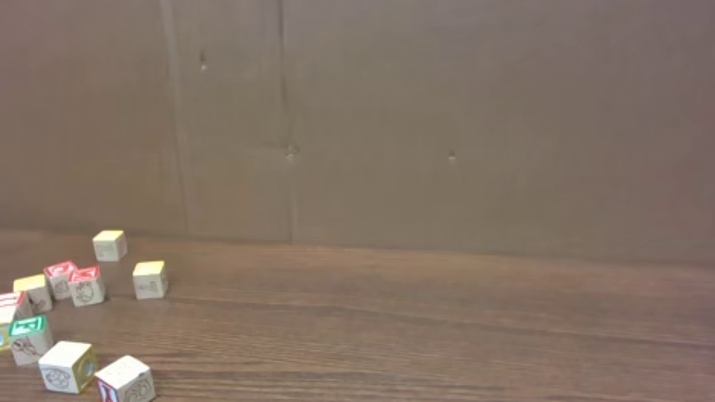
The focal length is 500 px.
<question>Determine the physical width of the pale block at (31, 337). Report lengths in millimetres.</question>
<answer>About 32 mm.</answer>
